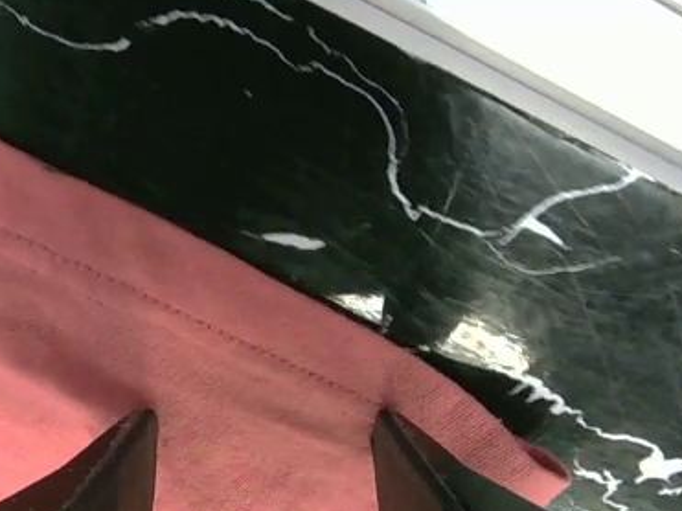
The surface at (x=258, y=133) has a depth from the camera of 11.8cm.
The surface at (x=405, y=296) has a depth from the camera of 13.4cm.
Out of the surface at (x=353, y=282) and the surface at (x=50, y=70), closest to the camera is the surface at (x=50, y=70).
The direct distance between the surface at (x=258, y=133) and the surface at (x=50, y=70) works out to 3.4cm.
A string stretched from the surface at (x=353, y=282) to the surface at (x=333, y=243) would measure 0.9cm.
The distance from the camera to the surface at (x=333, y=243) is 12.8cm.
